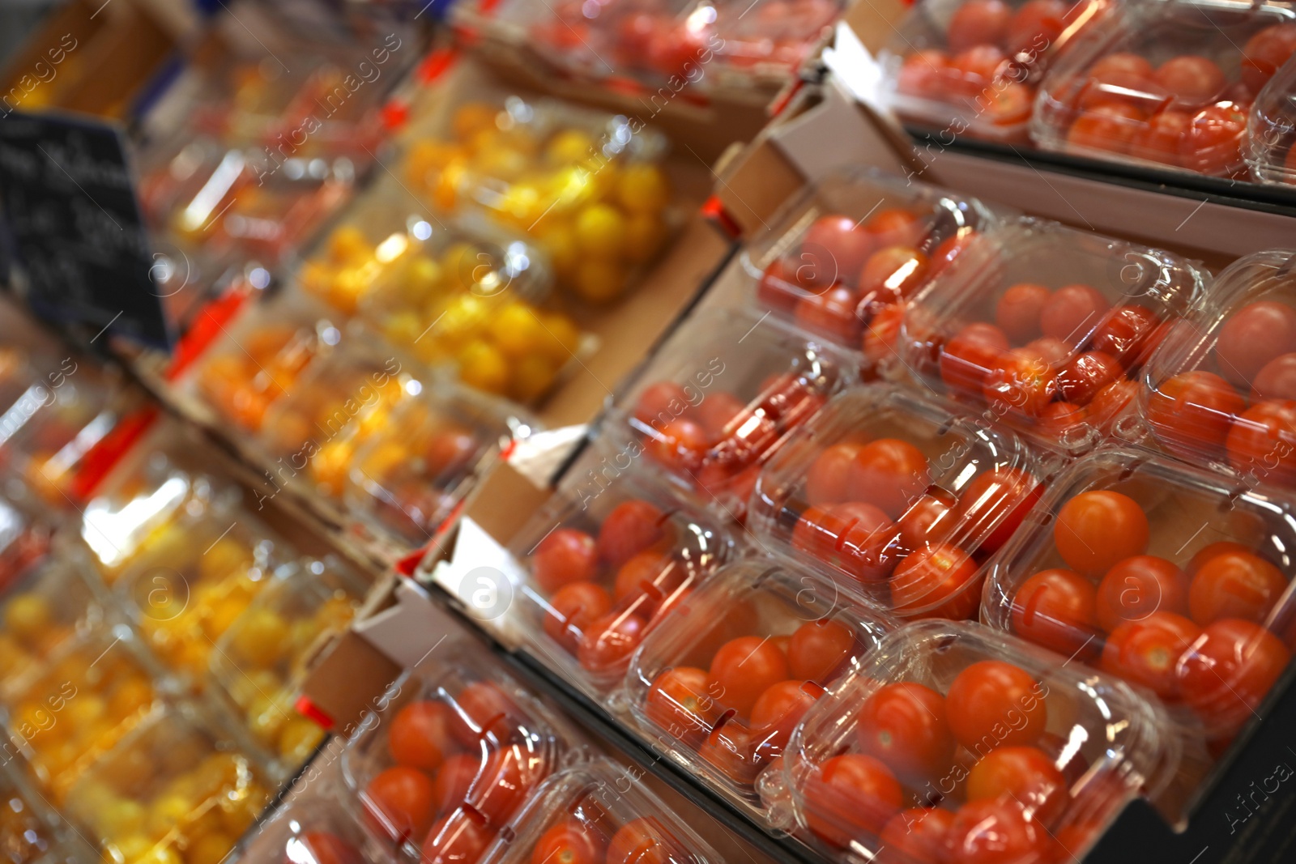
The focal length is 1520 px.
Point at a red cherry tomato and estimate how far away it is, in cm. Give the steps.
Position in the image: (907, 731)
Edge pixels: (875, 692), (941, 775)
Apparent size = √((941 − 875)² + (775 − 692)²) = 106 px
True size ≈ 3.7 cm
Distance = focal length × true size / apparent size = 1520 × 3.7 / 106 = 53.1 cm
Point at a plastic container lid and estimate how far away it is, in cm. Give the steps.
Position in the image: (1047, 328)
Edge pixels: (902, 354), (1198, 300)
Apparent size = √((1198 − 902)² + (354 − 300)²) = 301 px
True size ≈ 12.0 cm
Distance = focal length × true size / apparent size = 1520 × 12.0 / 301 = 60.6 cm
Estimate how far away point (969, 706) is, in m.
0.522
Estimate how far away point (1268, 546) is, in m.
0.506
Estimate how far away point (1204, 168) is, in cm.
60.1
